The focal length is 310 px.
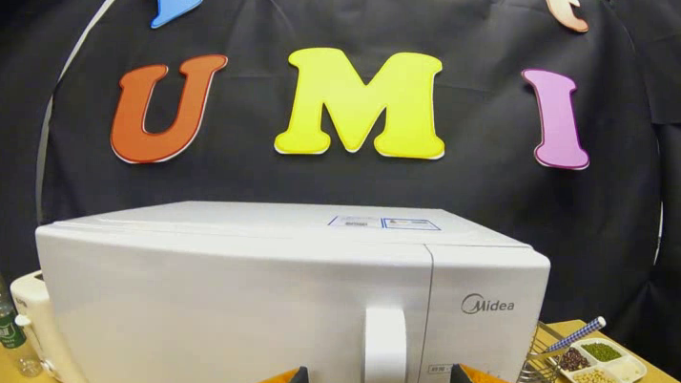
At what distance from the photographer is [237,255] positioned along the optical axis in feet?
0.458

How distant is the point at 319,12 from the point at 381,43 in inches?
7.28

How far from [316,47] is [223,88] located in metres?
0.221

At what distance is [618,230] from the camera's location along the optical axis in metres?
0.507

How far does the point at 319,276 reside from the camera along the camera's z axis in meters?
0.136

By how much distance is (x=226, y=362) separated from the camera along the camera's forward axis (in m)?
0.142

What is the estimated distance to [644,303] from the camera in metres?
0.469

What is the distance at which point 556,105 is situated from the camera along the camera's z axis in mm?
543

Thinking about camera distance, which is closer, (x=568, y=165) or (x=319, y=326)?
(x=319, y=326)

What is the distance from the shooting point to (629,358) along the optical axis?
217mm

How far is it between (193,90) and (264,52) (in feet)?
0.597

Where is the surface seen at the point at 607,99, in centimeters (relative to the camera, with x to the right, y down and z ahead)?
(67.5, -32.1, 54.3)

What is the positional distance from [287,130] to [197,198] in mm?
234

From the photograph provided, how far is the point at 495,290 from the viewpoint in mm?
127

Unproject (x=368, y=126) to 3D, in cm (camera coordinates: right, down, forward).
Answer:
(5.2, -14.6, 58.7)

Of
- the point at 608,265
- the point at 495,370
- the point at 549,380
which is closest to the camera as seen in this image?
the point at 495,370

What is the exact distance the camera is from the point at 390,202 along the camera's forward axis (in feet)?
1.854

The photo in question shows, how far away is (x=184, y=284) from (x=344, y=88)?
0.550m

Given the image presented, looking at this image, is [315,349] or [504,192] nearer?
[315,349]

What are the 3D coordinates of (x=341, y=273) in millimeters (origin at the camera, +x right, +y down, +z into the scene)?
(0, 42, 135)

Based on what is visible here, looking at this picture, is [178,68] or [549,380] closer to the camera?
[549,380]

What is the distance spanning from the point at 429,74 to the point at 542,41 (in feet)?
1.170

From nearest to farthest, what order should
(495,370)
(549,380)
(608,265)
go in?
1. (495,370)
2. (549,380)
3. (608,265)
